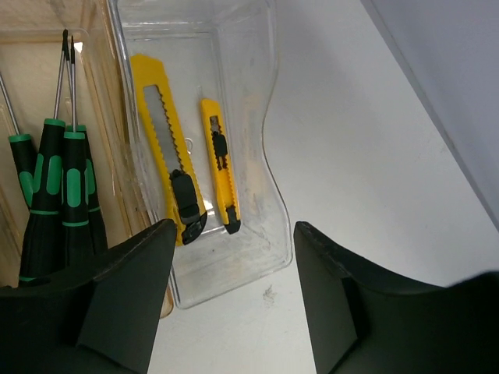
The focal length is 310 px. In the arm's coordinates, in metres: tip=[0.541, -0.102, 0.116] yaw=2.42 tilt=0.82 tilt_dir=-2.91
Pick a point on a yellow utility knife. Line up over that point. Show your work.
Yellow utility knife: pixel (185, 209)
Spot straight below the gripper: (185, 196)
Error right in the picture ≈ 0.000 m
Error up in the picture ≈ -0.009 m
Picture right, in the arm's axes = (cos(yaw), sin(yaw)) = (cos(2.42), sin(2.42)) = (-0.751, 0.661)
Picture up, in the arm's axes = (-sin(yaw), cos(yaw)) = (-0.661, -0.751)
Move = error right × picture right + error up × picture up = 0.000 × (-0.751, 0.661) + (-0.009) × (-0.661, -0.751) = (0.006, 0.007) m
Target = tip + move = (0.541, -0.102) + (0.006, 0.007) = (0.547, -0.095) m
Distance to move = √(0.006² + 0.007²) = 0.009 m
Lined up before moving (within 0.02 m)? 0.009 < 0.02, so yes
